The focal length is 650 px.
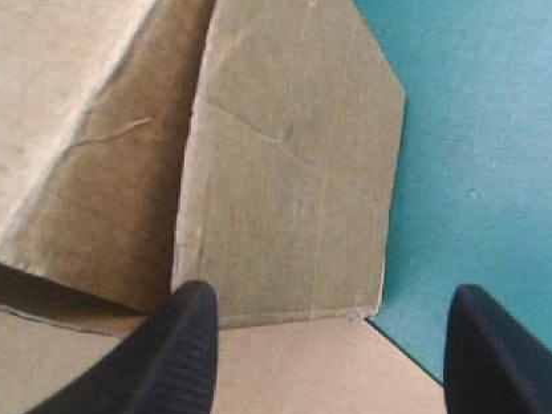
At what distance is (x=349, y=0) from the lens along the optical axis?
0.211m

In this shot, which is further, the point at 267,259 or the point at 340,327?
the point at 340,327

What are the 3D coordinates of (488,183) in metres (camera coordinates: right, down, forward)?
(0.097, -0.010, 0.292)

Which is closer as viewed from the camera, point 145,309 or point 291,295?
point 145,309

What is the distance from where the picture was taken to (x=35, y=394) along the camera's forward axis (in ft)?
1.232

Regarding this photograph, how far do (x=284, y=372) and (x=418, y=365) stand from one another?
0.064 meters

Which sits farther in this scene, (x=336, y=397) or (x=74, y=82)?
(x=336, y=397)

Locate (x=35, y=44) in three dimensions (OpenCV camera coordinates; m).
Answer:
(-0.048, -0.033, 0.135)

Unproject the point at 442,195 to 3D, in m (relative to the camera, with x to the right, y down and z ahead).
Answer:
(0.077, -0.005, 0.300)

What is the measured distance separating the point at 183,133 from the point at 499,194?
0.186m

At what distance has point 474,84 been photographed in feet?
0.965

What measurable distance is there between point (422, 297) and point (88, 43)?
21.3 centimetres

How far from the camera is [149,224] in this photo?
0.489 ft

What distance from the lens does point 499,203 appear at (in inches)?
11.45

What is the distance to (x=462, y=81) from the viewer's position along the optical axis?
29.6cm

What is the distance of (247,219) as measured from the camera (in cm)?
16.5

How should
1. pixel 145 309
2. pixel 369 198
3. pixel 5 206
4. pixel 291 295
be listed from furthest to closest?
pixel 369 198 → pixel 291 295 → pixel 145 309 → pixel 5 206

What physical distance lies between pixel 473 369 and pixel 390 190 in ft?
0.637

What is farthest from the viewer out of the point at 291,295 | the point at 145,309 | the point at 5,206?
the point at 291,295

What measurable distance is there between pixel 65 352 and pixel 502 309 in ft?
1.013

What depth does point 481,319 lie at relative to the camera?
0.103 m

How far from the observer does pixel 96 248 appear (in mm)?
137

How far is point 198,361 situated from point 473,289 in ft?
0.161
